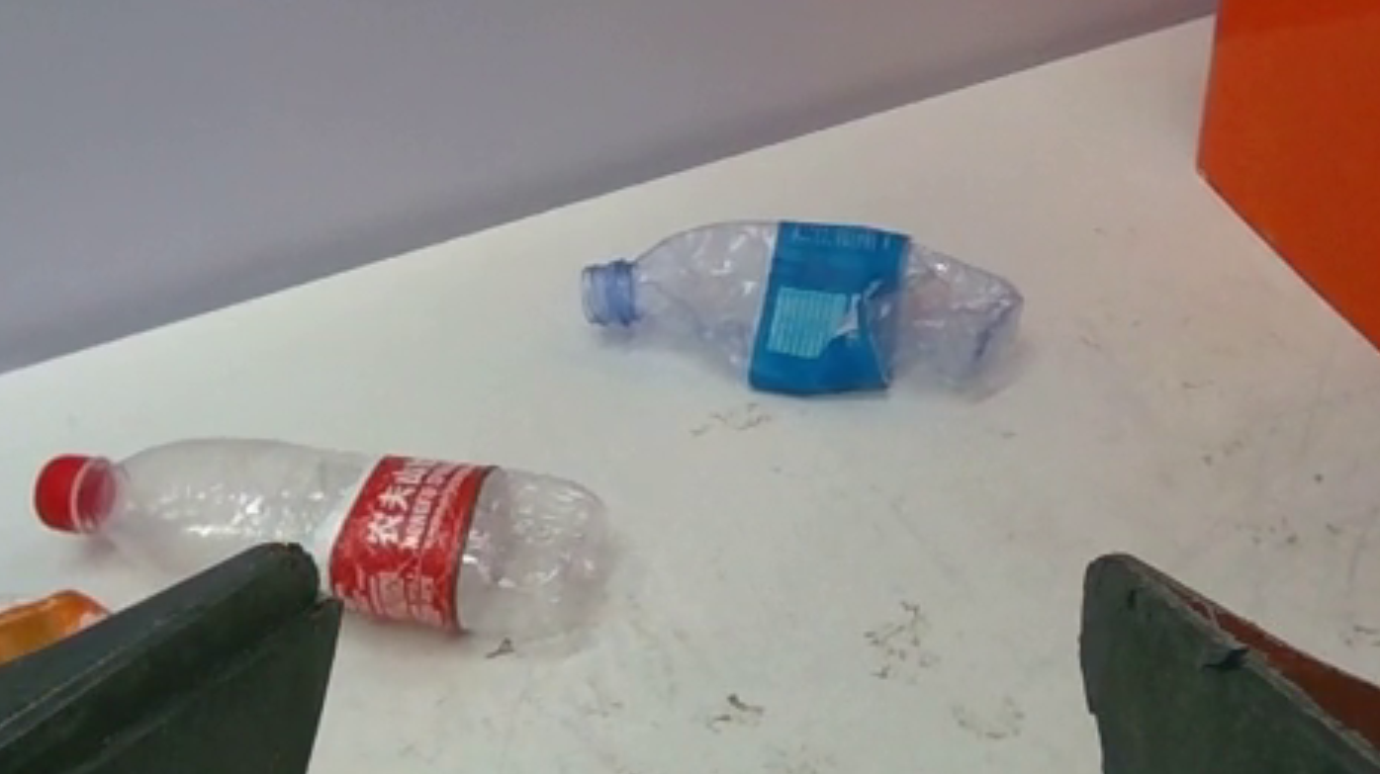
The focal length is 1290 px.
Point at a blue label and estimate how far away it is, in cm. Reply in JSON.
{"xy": [829, 280], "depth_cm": 60.6}
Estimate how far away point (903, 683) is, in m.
0.48
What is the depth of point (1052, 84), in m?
0.80
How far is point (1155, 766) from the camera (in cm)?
12.1
